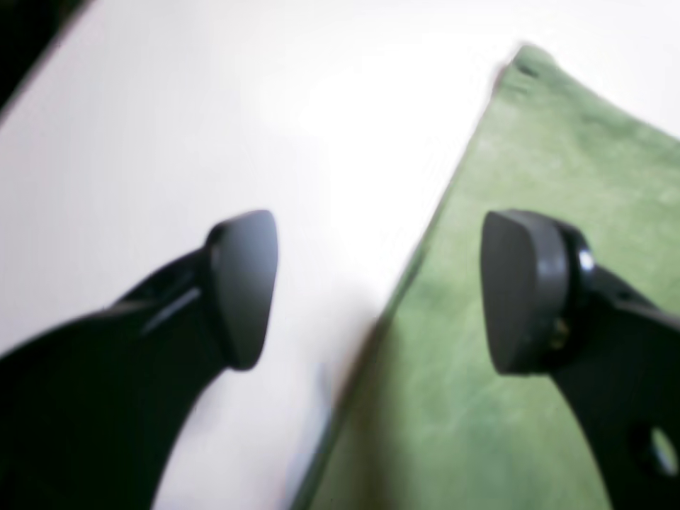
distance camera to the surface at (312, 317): 184 millimeters.
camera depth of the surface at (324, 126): 204 millimeters.
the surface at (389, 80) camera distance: 208 millimeters.
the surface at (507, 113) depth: 202 millimeters.
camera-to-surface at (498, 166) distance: 196 millimeters.
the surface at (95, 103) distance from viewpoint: 210 millimeters.
